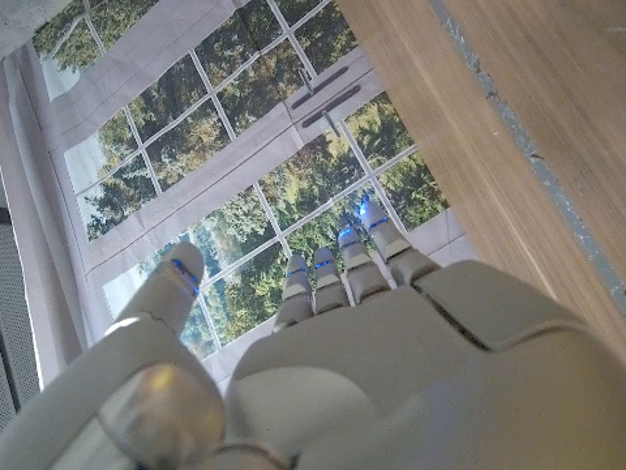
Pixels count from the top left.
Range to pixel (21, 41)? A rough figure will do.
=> Approximately 82 centimeters.
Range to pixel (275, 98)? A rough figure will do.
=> Approximately 58 centimeters.
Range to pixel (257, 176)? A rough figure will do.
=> Approximately 58 centimeters.
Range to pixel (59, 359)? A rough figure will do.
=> Approximately 61 centimeters.
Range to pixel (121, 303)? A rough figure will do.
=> Approximately 61 centimeters.
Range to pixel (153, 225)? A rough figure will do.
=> Approximately 62 centimeters.
